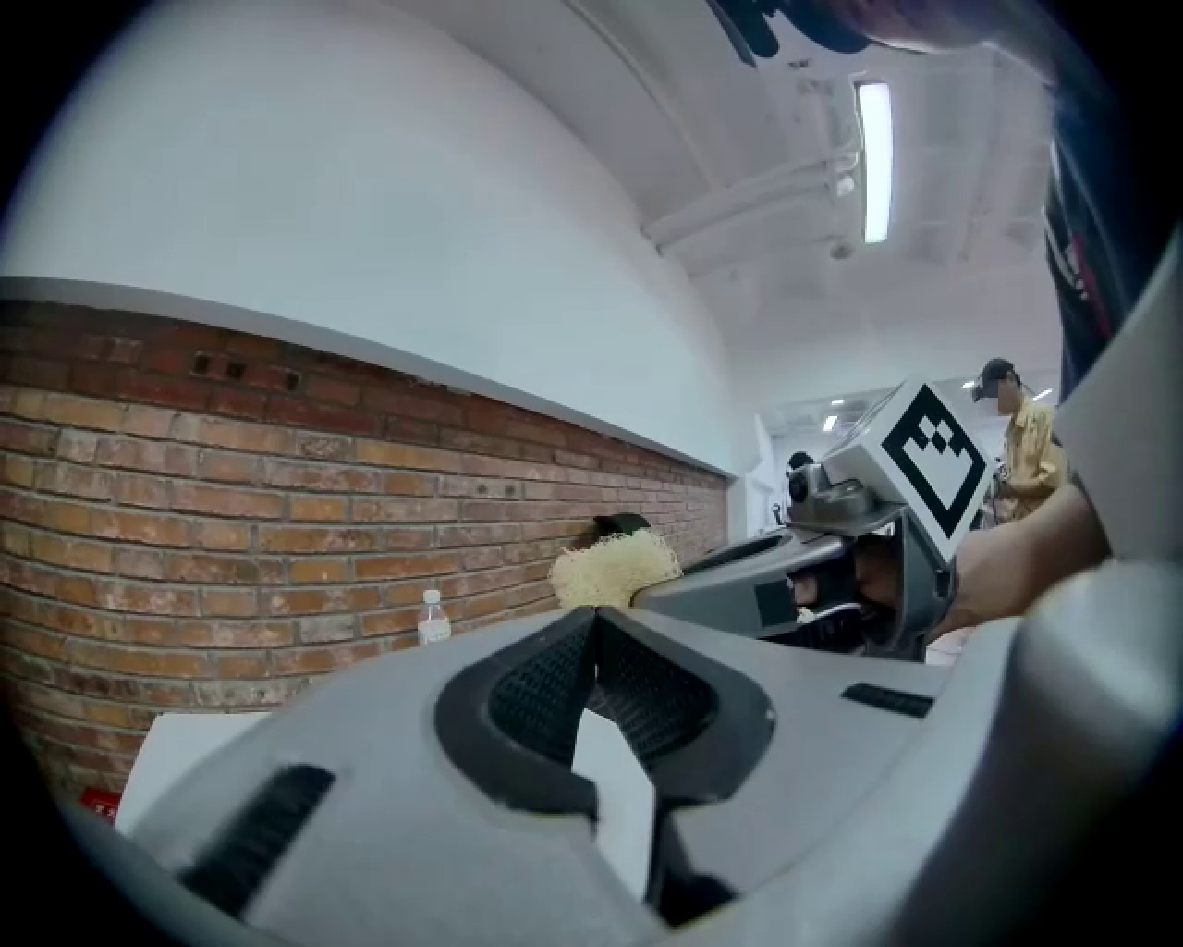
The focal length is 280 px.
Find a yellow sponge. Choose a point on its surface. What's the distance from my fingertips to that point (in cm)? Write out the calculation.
Where the fingertips would meet: pixel (610, 600), depth ≈ 11.0 cm
Yellow sponge: pixel (605, 574), depth ≈ 13.9 cm
Forward = object depth - fingertip depth = 13.9 - 11.0 = 2.9 cm
Right of the fingertips ≈ -0.1 cm
Down from the fingertips ≈ -0.1 cm
Total distance = √(forward² + right² + down²) = √(2.9² + (-0.1)² + (-0.1)²) = 2.9 cm
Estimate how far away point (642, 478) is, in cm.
131.0
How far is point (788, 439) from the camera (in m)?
5.355
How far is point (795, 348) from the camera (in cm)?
234.3
